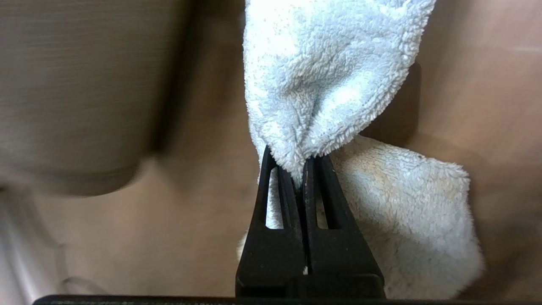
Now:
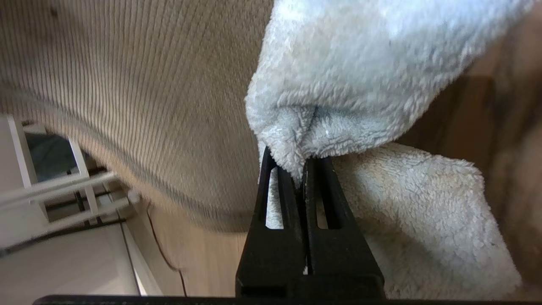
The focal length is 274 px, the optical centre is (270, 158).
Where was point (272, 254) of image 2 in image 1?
on the gripper
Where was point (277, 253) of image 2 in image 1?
on the gripper
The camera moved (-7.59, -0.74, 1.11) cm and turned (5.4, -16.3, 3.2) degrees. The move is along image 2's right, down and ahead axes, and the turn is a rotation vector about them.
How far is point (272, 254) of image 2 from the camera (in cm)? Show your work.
In image 1: it moves with the camera, so can't triangulate
Depth ~ 7.9 cm
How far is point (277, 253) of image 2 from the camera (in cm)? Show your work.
In image 1: it moves with the camera, so can't triangulate
Depth ~ 7.9 cm
